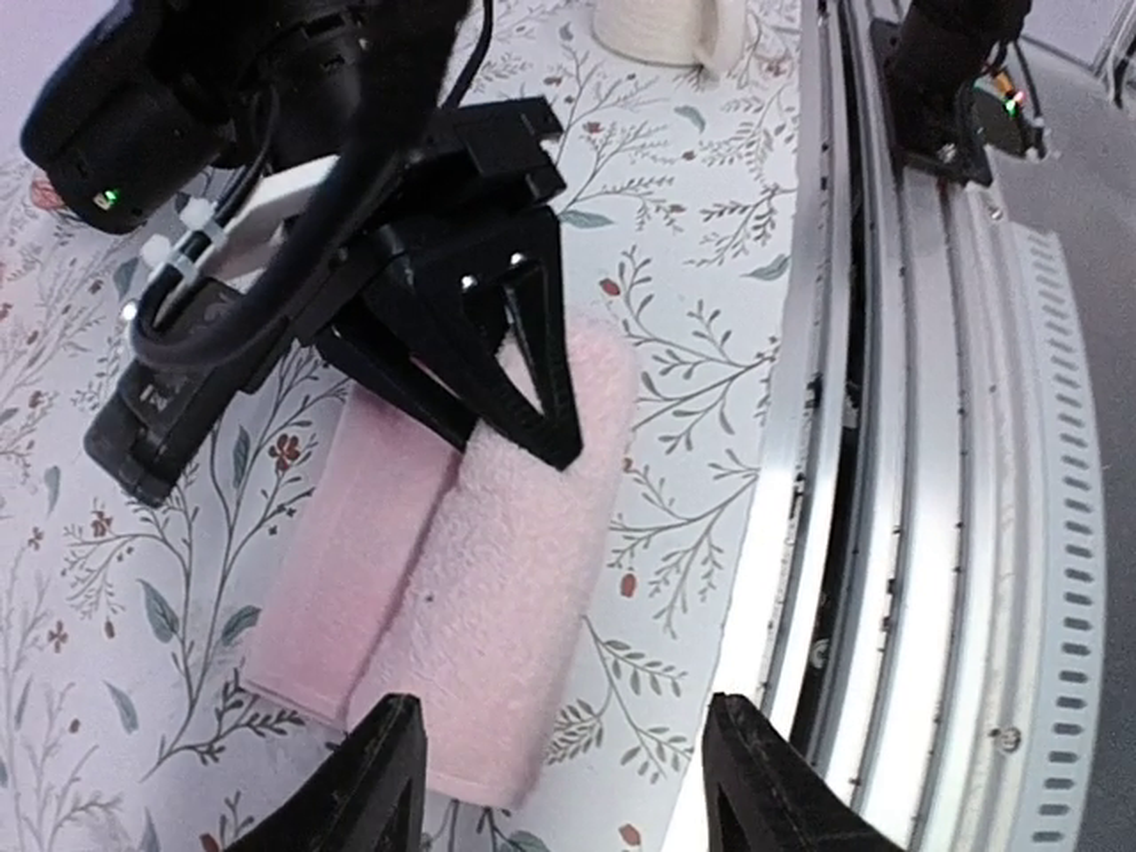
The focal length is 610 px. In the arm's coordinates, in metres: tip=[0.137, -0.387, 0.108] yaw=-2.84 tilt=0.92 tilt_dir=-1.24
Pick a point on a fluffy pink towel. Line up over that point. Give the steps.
Fluffy pink towel: at (480, 643)
Where the gripper would land: (576, 714)
Offset right in the image ≈ -0.024 m
Offset up in the image ≈ 0.020 m
Image right, in the arm's axes = (cos(yaw), sin(yaw)) = (cos(-2.84), sin(-2.84)) = (-0.955, -0.297)
Image up, in the arm's axes = (-sin(yaw), cos(yaw)) = (0.297, -0.955)
Move = offset right * image right + offset up * image up = -0.024 * (-0.955, -0.297) + 0.020 * (0.297, -0.955) = (0.029, -0.012) m
Target = tip + move = (0.137, -0.387) + (0.029, -0.012) = (0.166, -0.399) m
Length of the move = sqrt(0.029^2 + (-0.012)^2) = 0.031 m
Lined up before moving (within 0.02 m)? 0.031 >= 0.02, so no
